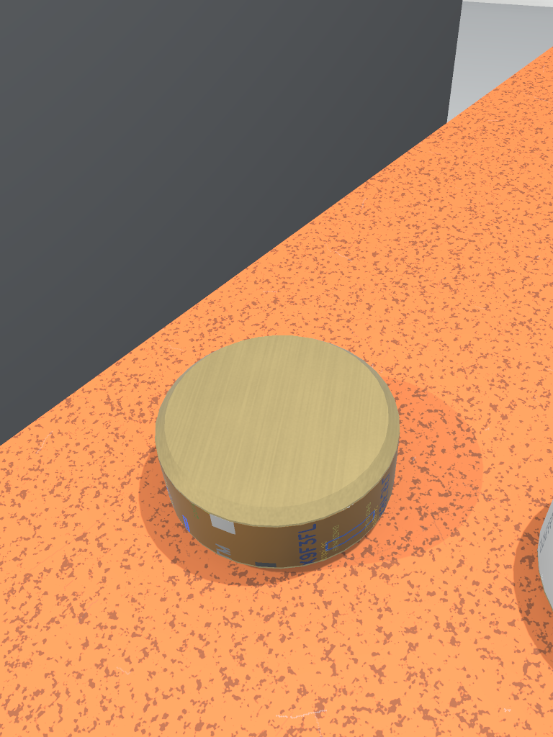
Tell me how far it is between the can at column 279, row 450 and the surface at column 459, row 197. In metres, please. Reply in plain English. They're about 0.225 m apart.
I'd like the distance from the camera to the can at column 279, row 450. In metres, please. Reply in plain English. Close to 0.228 m.
Distance of the surface at column 253, row 557 from the lens, in metres? Reply in plain English. Around 0.228 m.
